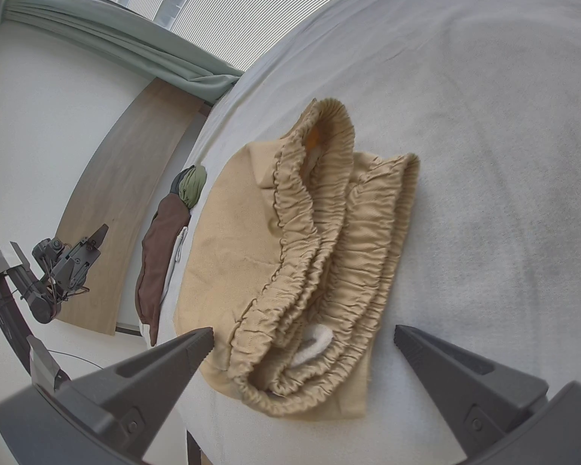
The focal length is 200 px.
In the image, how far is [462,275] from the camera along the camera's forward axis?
0.216 ft

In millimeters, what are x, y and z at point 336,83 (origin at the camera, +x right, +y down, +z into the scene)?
(51, -173, 189)

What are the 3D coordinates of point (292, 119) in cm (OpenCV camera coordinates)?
(0.1, -14.3, 22.9)

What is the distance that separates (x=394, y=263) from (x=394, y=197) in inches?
1.25

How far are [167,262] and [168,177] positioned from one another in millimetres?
765

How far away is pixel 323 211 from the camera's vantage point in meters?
0.095

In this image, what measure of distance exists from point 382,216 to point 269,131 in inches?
9.61

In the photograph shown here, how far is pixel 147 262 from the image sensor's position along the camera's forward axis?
48.9cm

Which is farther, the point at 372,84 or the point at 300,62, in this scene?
the point at 300,62

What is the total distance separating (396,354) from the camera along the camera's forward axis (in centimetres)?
7.6

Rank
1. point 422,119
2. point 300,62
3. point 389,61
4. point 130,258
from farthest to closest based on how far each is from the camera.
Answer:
1. point 130,258
2. point 300,62
3. point 389,61
4. point 422,119

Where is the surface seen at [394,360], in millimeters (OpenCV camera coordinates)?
(48, 61, 75)

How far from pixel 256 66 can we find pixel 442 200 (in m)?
1.056

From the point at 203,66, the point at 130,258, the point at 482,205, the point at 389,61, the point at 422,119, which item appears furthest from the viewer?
the point at 203,66

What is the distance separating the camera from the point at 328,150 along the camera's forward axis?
10.0 centimetres

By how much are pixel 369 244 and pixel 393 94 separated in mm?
130

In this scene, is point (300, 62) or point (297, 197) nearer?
point (297, 197)

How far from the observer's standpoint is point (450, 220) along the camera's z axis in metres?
0.076

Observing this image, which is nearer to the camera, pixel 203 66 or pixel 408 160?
pixel 408 160

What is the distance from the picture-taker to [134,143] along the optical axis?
2.786 ft

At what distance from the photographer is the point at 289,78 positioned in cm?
31.8

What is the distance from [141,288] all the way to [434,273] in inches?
26.33

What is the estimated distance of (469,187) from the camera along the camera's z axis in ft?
0.236
